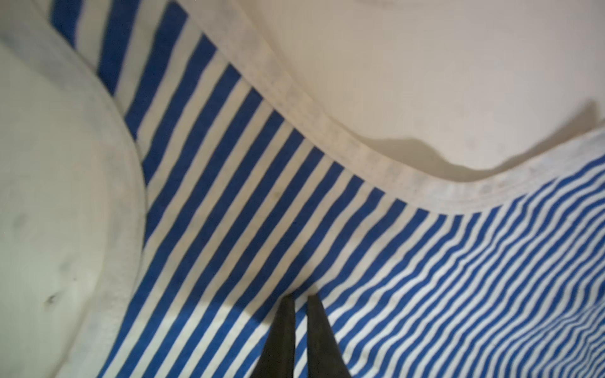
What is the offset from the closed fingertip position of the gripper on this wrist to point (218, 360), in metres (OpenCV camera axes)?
(-0.038, 0.025, 0.005)

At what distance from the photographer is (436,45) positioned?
3.16 inches

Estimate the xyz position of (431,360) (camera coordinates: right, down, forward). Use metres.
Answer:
(0.075, 0.093, 0.122)

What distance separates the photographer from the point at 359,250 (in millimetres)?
97

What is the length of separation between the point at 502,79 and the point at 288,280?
0.397ft

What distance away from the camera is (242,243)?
87 mm

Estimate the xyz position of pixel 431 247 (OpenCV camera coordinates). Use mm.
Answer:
(63, 26, 102)

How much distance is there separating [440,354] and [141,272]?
0.161 m

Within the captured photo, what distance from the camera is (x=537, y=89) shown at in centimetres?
9.1

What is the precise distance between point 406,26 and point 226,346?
0.478 ft

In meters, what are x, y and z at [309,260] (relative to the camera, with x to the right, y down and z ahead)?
(0.003, 0.030, 0.094)

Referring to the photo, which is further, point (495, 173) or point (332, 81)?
point (495, 173)

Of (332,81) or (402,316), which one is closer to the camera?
(332,81)

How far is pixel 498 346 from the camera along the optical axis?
12.8 cm

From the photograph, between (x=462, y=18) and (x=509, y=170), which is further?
(x=509, y=170)

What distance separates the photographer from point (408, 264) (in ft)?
0.334

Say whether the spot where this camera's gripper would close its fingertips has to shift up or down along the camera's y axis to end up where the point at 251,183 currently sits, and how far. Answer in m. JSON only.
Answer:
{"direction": "up", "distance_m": 0.053}

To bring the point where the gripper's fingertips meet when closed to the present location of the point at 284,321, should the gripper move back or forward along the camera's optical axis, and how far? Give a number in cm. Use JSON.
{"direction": "back", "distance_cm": 1.8}

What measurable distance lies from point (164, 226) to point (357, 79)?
0.295 feet

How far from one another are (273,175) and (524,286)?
15.2 centimetres

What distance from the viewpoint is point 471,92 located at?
0.285 feet

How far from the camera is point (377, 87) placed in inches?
3.18

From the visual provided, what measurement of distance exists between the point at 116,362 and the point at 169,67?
0.380 ft

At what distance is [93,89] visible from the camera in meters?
0.067

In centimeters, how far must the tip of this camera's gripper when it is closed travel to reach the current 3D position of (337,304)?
1.9
